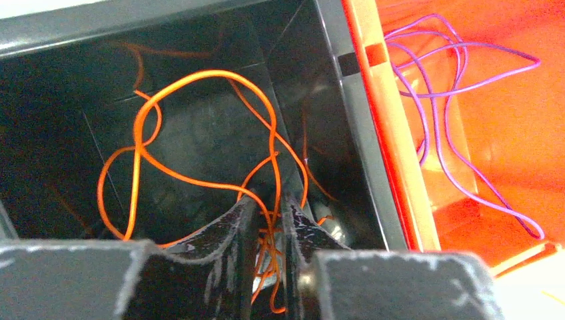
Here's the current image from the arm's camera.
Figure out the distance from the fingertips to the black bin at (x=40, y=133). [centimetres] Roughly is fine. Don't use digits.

Ten centimetres

